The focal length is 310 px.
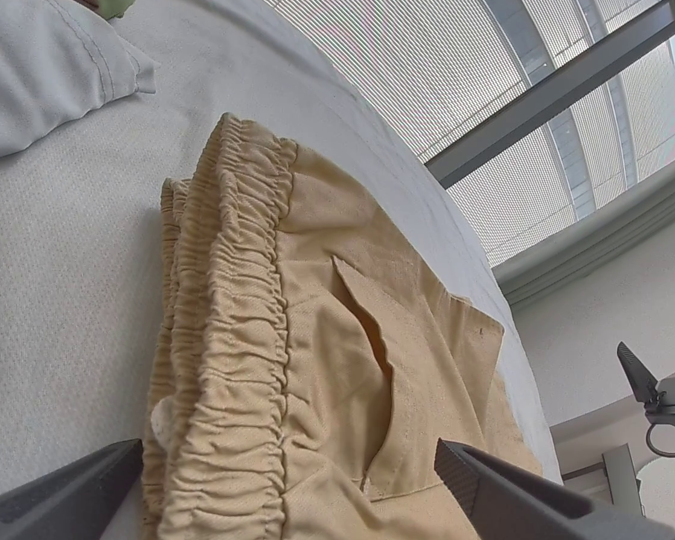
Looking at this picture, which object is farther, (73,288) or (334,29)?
(334,29)

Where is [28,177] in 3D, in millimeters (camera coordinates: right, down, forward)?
(-113, -38, 81)

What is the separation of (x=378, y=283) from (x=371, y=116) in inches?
28.55

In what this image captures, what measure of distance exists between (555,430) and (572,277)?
899mm

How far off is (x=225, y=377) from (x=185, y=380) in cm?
1.0

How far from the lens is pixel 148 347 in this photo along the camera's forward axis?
0.095 metres

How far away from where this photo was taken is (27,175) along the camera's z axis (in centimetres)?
8.0

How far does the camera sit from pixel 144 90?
15.2 cm

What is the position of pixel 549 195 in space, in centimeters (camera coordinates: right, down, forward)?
(109.4, -38.9, 147.4)

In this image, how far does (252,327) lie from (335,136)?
1.167 feet

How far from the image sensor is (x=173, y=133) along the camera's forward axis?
0.524 feet

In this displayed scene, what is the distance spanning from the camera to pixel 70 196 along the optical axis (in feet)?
0.306

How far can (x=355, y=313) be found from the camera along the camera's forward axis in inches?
5.67

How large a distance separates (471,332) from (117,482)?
343mm

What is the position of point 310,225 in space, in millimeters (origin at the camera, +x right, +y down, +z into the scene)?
(-11, -19, 133)

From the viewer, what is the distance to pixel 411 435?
12.8 cm

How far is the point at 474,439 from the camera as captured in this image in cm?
24.6

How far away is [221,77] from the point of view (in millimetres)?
241

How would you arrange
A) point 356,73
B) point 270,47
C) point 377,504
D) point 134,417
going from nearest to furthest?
point 134,417
point 377,504
point 270,47
point 356,73

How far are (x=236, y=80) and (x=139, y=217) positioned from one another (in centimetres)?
21.4

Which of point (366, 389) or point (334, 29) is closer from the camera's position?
point (366, 389)

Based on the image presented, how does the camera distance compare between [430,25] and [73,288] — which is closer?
[73,288]

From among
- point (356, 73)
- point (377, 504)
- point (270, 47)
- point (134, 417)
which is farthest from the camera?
point (356, 73)
